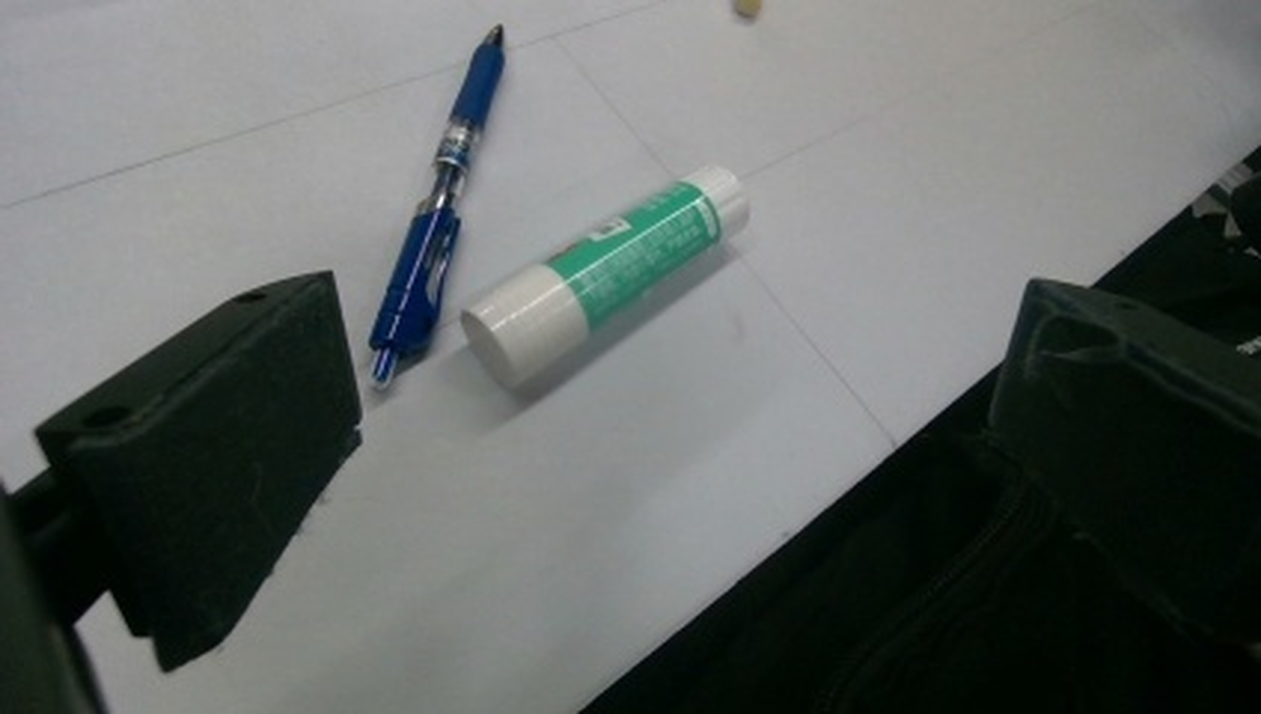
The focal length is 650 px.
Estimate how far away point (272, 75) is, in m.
0.22
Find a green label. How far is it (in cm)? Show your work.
Position in the image: (631, 251)
Opposite edges: (618, 217), (659, 279)
Apparent size = √((659 − 618)² + (279 − 217)²) = 74 px
Physical size ≈ 2.2 cm
Distance = focal length × physical size / apparent size = 650 × 2.2 / 74 = 19.3 cm
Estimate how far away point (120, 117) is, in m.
0.20
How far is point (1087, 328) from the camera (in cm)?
7.2
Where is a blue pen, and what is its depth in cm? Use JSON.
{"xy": [408, 313], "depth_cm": 17.9}
